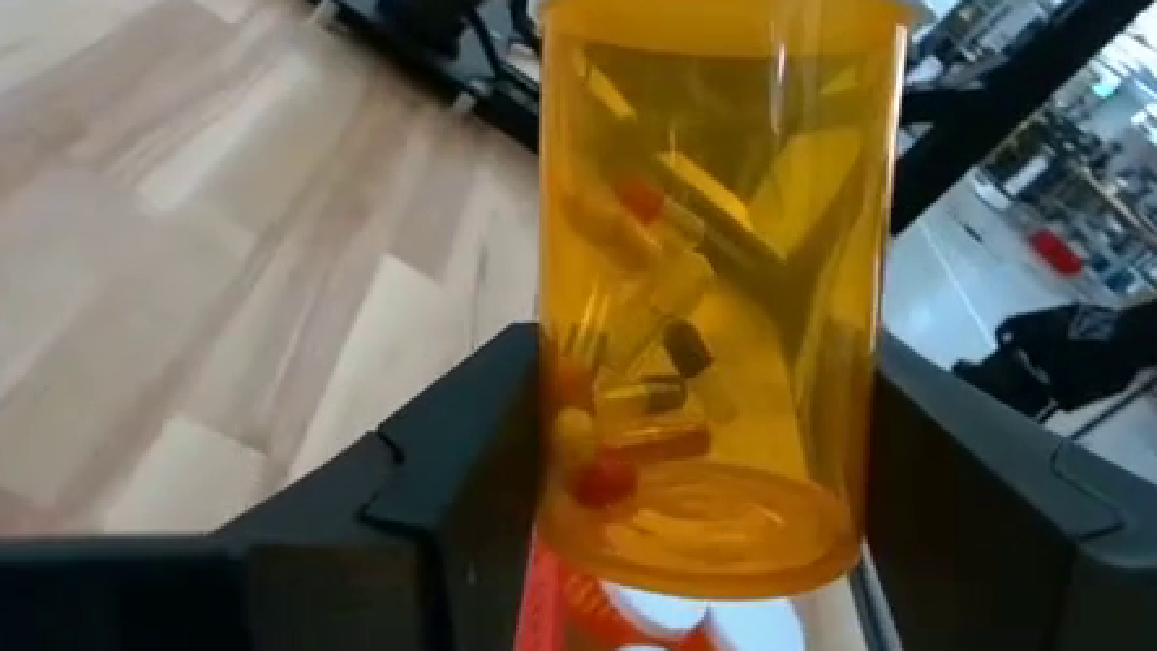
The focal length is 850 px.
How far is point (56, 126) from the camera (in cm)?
34.0
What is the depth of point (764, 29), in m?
0.082
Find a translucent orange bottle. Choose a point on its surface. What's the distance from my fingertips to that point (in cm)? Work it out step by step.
Where the fingertips would meet: at (704, 374), depth ≈ 11.0 cm
Translucent orange bottle: at (728, 11), depth ≈ 8.2 cm
Forward = object depth − fingertip depth = 8.2 − 11.0 = -2.8 cm
Right of the fingertips ≈ 0.0 cm
Down from the fingertips ≈ -4.0 cm
Total distance = √(forward² + right² + down²) = √((-2.8)² + 0.0² + (-4.0)²) = 4.9 cm
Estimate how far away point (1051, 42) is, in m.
0.581
